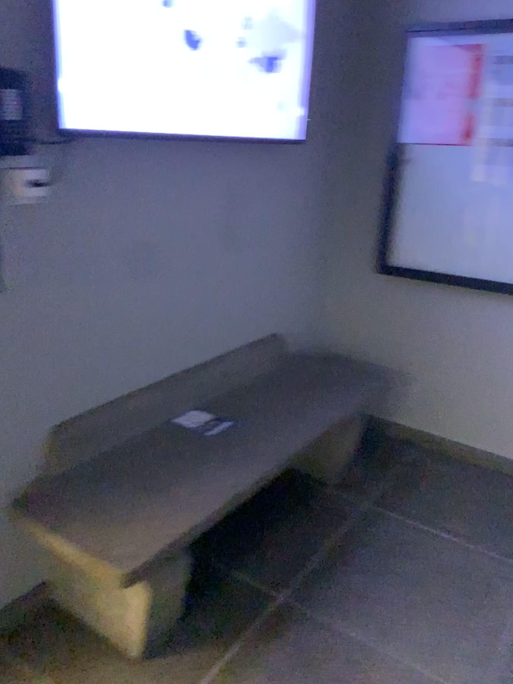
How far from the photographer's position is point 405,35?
2665 mm

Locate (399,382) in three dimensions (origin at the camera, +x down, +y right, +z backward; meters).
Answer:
(0.21, 0.75, -3.12)

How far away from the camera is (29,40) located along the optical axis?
1.54m

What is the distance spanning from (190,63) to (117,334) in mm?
952

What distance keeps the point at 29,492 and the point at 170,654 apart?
646 millimetres

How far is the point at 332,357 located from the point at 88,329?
1590mm

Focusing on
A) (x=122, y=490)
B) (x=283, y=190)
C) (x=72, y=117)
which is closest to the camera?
(x=72, y=117)

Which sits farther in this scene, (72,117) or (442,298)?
(442,298)

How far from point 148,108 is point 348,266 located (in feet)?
5.01

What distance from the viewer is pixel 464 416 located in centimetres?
296

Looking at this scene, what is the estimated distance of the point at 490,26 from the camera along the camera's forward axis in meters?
2.46

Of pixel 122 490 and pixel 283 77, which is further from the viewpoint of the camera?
pixel 283 77

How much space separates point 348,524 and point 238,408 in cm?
66

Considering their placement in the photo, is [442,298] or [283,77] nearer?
[283,77]

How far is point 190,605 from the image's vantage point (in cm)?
200

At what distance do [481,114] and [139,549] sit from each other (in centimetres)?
222

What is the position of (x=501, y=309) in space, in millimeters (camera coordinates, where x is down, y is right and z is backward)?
(-149, 1121, -2731)

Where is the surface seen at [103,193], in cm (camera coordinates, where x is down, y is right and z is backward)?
(-47, -49, -190)

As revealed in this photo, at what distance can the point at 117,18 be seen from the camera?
1.69 m

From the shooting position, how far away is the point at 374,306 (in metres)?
3.09

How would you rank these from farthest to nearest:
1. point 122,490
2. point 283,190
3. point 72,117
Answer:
point 283,190 > point 122,490 > point 72,117

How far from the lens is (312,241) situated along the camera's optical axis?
3.10 m

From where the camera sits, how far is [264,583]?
2125 millimetres
